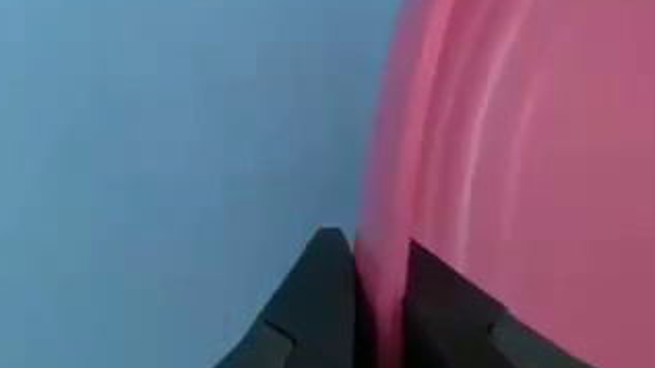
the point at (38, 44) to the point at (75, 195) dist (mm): 53
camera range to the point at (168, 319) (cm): 21.6
